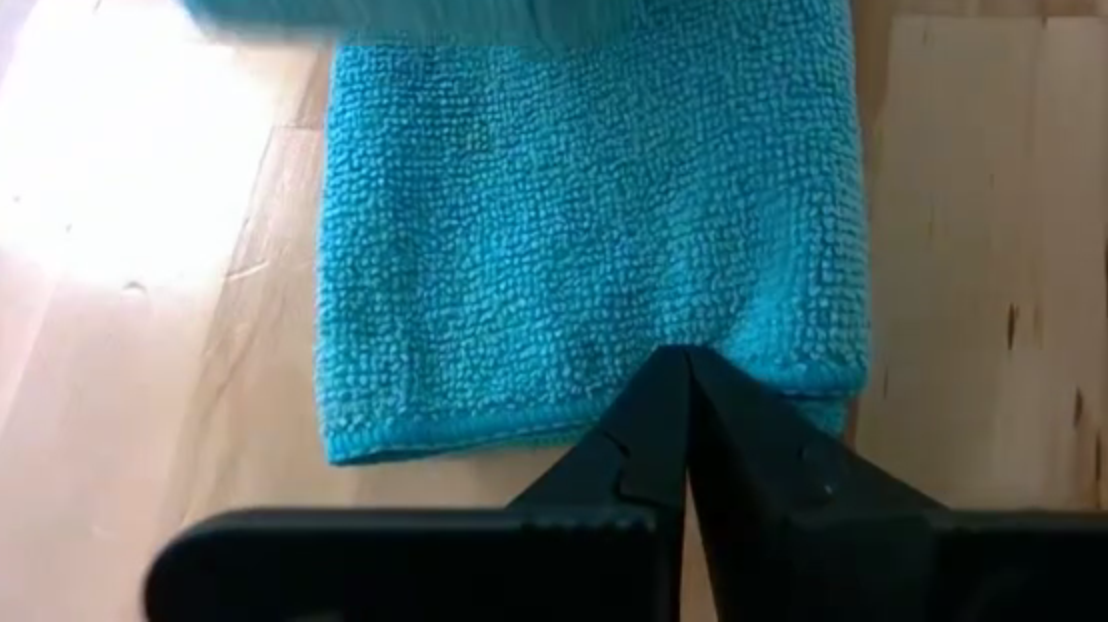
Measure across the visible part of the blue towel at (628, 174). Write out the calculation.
Actual size ≈ 9.7 cm
Edge pixels: (324, 197), (858, 158)
Size in the image = sqrt((858 - 324)^2 + (197 - 158)^2) = 535 px
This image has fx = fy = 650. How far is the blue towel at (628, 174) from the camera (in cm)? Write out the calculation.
Distance = focal length * actual size / size in the image = 650 * 9.7 / 535 = 11.8 cm
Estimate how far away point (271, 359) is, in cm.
13.1
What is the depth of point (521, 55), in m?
0.126
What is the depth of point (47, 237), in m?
0.151
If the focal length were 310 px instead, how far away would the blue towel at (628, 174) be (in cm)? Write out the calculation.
Distance = focal length * actual size / size in the image = 310 * 9.7 / 535 = 5.6 cm
